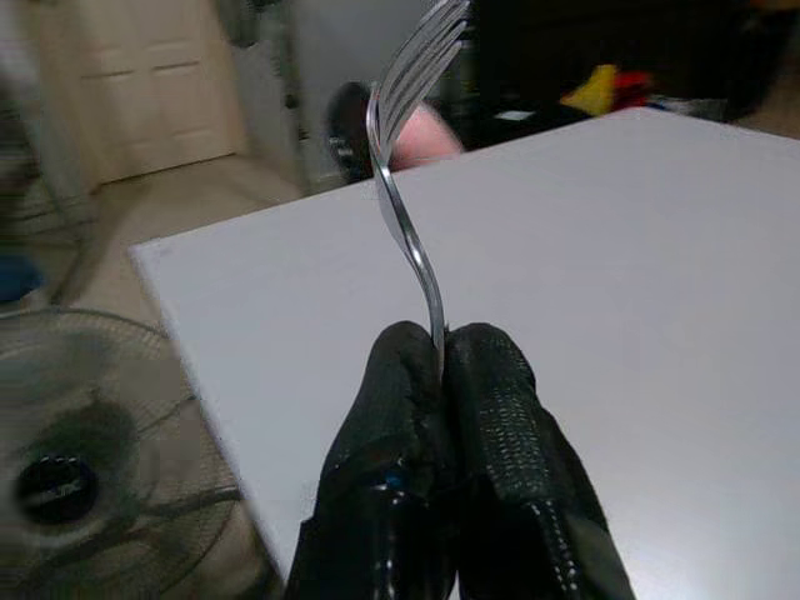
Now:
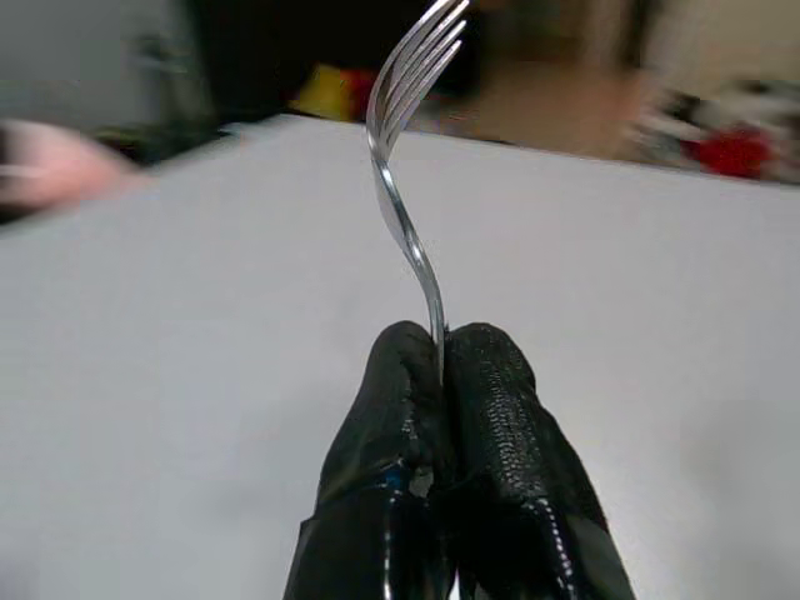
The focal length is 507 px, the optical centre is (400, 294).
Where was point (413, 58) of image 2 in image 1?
moved
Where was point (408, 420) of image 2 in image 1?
on the gripper
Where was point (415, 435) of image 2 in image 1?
on the gripper
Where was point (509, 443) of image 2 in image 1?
on the gripper
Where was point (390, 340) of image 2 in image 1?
on the gripper
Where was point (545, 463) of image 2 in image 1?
on the gripper
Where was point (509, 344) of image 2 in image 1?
on the gripper
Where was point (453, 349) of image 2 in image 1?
on the gripper
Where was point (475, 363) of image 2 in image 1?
on the gripper
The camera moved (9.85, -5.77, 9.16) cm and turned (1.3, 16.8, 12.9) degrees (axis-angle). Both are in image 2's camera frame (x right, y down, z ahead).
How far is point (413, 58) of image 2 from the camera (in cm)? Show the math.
Same point in image 1: it moved, so can't triangulate
Depth ~ 10.0 cm
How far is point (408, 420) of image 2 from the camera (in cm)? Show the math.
Same point in image 1: it moves with the camera, so can't triangulate
Depth ~ 6.5 cm
